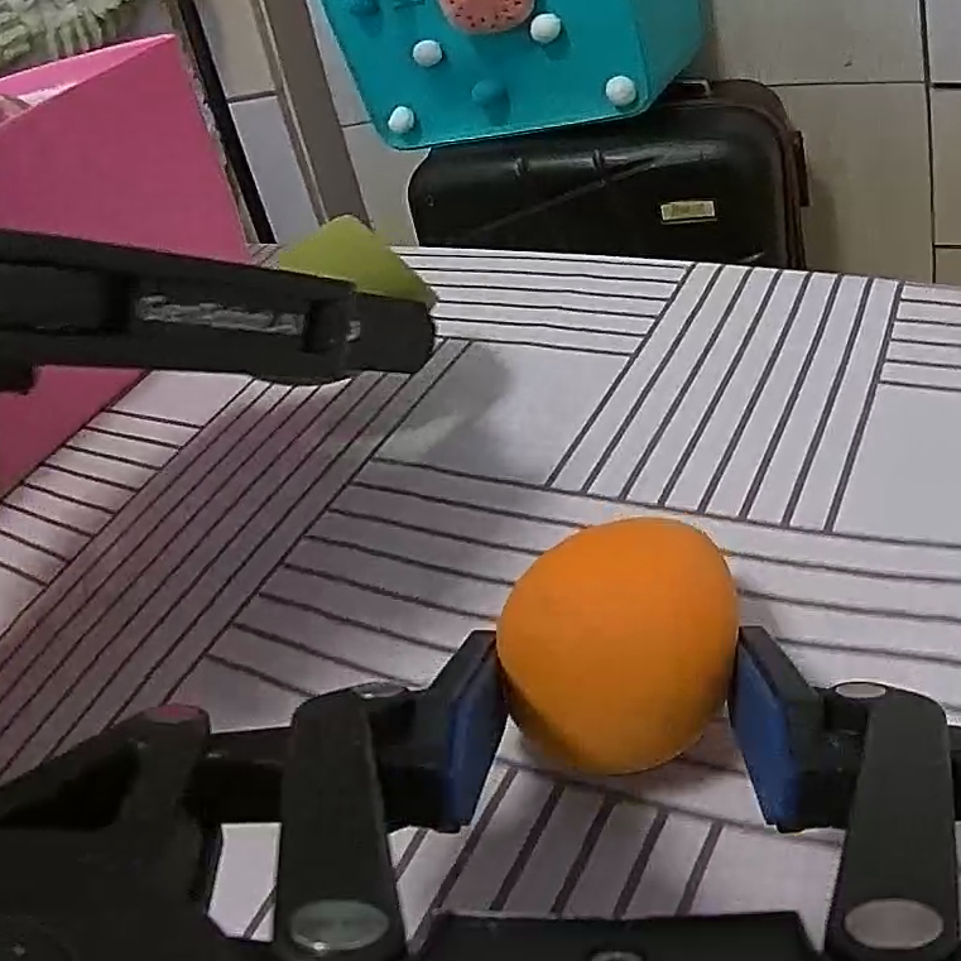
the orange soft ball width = 3.5 centimetres
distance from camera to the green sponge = 24.5 centimetres
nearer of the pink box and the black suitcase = the pink box
